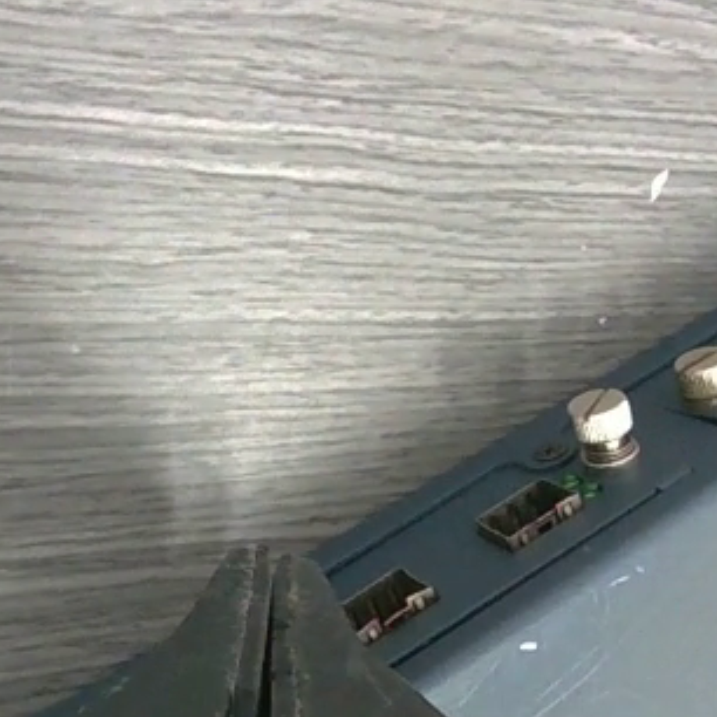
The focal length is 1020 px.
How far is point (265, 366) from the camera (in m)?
0.17
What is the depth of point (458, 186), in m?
0.18
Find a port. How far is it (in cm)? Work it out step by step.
Location: (540, 507)
Edges: (490, 538), (567, 489)
Size in pixels = √((567 - 490)² + (538 - 489)²) = 91 px
True size ≈ 1.6 cm
Depth = focal length · true size / size in pixels = 1020 · 1.6 / 91 = 17.9 cm
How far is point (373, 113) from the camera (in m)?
0.17
